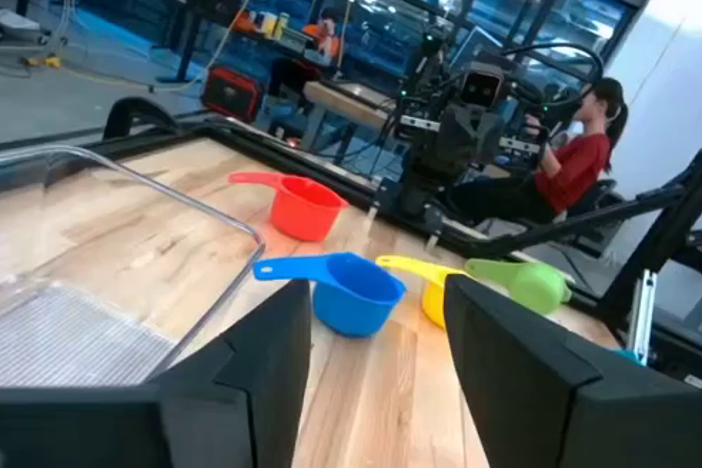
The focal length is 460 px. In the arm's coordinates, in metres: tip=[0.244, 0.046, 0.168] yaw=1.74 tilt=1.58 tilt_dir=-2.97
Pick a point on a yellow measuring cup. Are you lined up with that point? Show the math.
Yellow measuring cup: at (433, 273)
Spot straight below the gripper: below the image
Offset right in the image ~ 0.159 m
Offset up in the image ~ 0.362 m
Image right, in the arm's axes = (cos(yaw), sin(yaw)) = (cos(1.74), sin(1.74)) = (-0.168, 0.986)
Image up, in the arm's axes = (-sin(yaw), cos(yaw)) = (-0.986, -0.168)
Move = offset right * image right + offset up * image up = 0.159 * (-0.168, 0.986) + 0.362 * (-0.986, -0.168) = (-0.384, 0.096) m
New position = tip + move = (0.244, 0.046) + (-0.384, 0.096) = (-0.140, 0.142) m
Distance to move = sqrt((-0.384)**2 + 0.096**2) = 0.396 m
Lined up (within 0.02 m)? 0.396 >= 0.02, so no
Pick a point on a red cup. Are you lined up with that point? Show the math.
Red cup: at (308, 204)
Spot straight below the gripper: below the image
Offset right in the image ~ 0.008 m
Offset up in the image ~ 0.420 m
Image right, in the arm's axes = (cos(yaw), sin(yaw)) = (cos(1.74), sin(1.74)) = (-0.168, 0.986)
Image up, in the arm's axes = (-sin(yaw), cos(yaw)) = (-0.986, -0.168)
Move = offset right * image right + offset up * image up = 0.008 * (-0.168, 0.986) + 0.420 * (-0.986, -0.168) = (-0.415, -0.063) m
New position = tip + move = (0.244, 0.046) + (-0.415, -0.063) = (-0.171, -0.017) m
Distance to move = sqrt((-0.415)**2 + (-0.063)**2) = 0.420 m
Lined up (within 0.02 m)? 0.420 >= 0.02, so no
